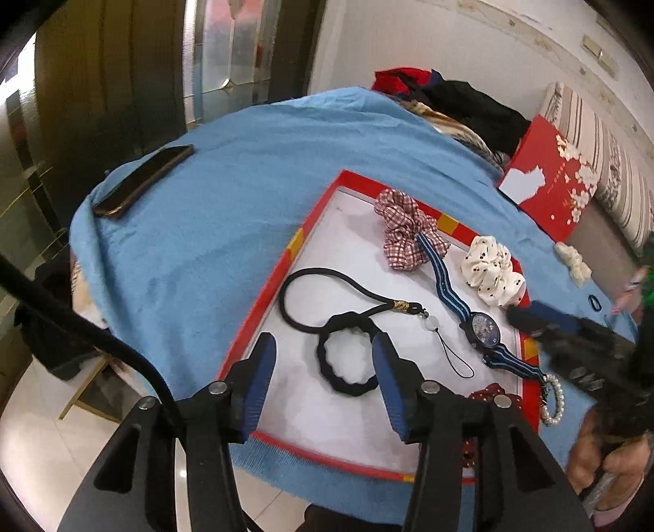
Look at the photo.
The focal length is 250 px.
Determine whether pixel (521, 226) is located at a distance greater than 20 centimetres from the camera.
Answer:
yes
Camera-to-pixel (468, 80) range? Round it.
Answer:
59 centimetres
In terms of depth, which comes first from the camera: pixel (510, 403) or pixel (411, 81)?
Answer:
pixel (510, 403)
distance from camera to pixel (329, 91)? Round it.
Answer:
53 centimetres
Estimate how far from the lens pixel (405, 366) is. Round it.
Answer:
9 centimetres
What distance is pixel (418, 278) from the camera at? Round it.
Answer:
23 centimetres
What is the true 3D distance from pixel (411, 81) to pixel (329, 91)? Round it.
Answer:
33 centimetres
